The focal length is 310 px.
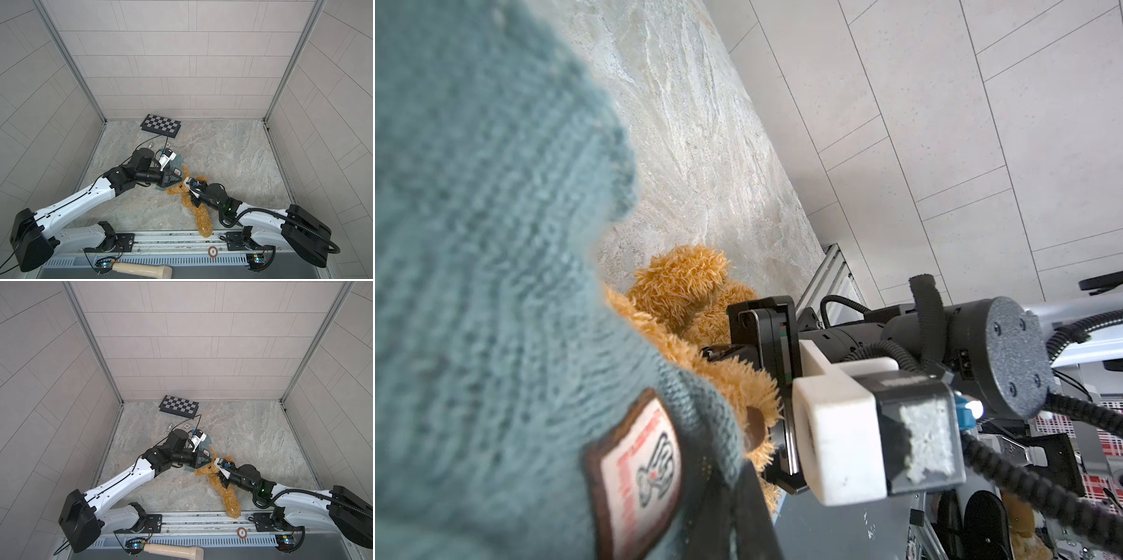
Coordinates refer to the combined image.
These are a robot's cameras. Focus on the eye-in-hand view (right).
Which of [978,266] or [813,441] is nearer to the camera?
[813,441]

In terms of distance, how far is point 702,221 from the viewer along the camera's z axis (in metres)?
0.418

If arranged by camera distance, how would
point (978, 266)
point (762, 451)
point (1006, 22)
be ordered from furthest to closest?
point (978, 266) > point (1006, 22) > point (762, 451)

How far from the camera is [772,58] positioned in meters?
0.602

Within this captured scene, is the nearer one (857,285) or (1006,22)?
(1006,22)

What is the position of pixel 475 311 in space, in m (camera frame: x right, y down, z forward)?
(-0.040, 0.004, 0.044)

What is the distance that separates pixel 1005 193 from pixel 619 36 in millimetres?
617

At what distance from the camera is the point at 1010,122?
1.655 ft

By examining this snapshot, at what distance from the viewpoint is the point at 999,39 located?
0.471 meters

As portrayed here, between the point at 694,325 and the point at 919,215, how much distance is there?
0.566 m

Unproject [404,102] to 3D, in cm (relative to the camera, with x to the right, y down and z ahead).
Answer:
(-4.7, -2.3, 4.1)

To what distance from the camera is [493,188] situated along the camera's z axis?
0.046 m

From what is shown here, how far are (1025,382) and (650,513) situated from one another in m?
0.179

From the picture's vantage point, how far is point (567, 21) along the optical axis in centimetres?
33.9

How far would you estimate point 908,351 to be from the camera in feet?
0.609

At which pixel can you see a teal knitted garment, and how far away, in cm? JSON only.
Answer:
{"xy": [444, 243], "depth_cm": 4.2}

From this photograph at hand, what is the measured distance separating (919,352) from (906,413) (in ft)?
0.321

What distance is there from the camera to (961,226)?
1.955 ft
